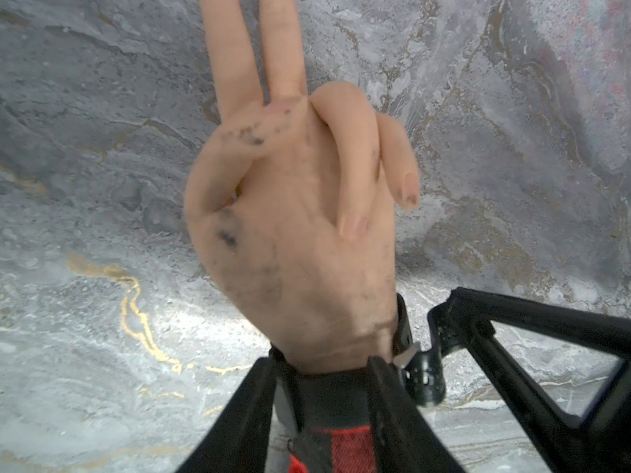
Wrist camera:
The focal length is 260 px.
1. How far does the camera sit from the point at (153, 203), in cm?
approximately 13.0 cm
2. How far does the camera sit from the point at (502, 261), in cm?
approximately 18.7 cm
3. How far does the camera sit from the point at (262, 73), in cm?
approximately 13.2 cm
